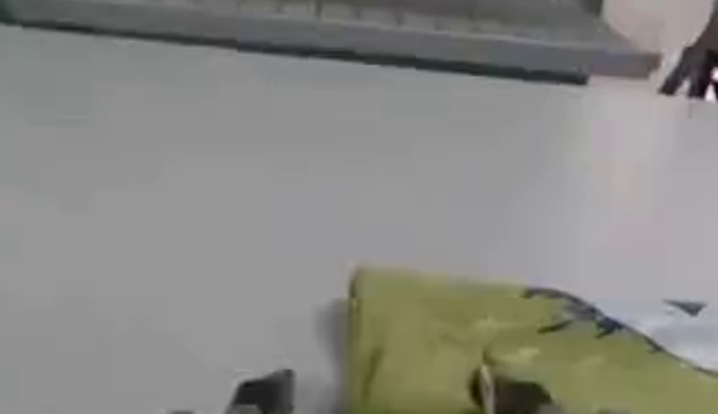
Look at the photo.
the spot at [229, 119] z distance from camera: 44.6 centimetres.
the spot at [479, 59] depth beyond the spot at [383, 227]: 70.0 centimetres.
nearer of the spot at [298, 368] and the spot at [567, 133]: The spot at [298, 368].
